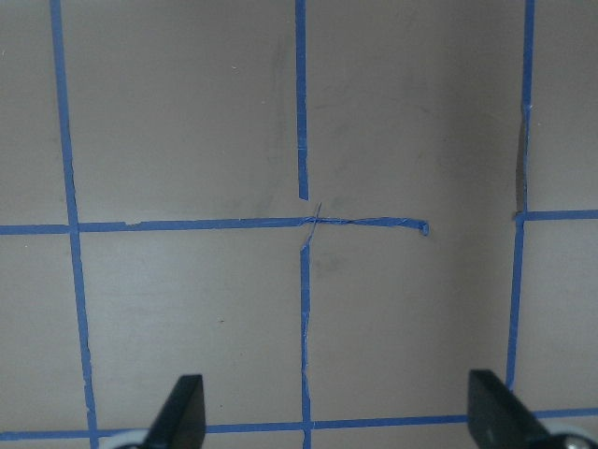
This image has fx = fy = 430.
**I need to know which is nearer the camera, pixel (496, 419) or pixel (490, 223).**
pixel (496, 419)

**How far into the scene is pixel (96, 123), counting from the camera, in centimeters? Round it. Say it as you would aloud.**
forty-four centimetres

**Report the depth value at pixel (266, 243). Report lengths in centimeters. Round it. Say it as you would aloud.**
forty-seven centimetres

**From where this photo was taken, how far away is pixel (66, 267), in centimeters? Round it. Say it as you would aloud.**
forty-six centimetres

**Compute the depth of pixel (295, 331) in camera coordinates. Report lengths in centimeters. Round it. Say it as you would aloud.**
forty-eight centimetres

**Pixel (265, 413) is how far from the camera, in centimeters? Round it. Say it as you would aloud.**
fifty centimetres

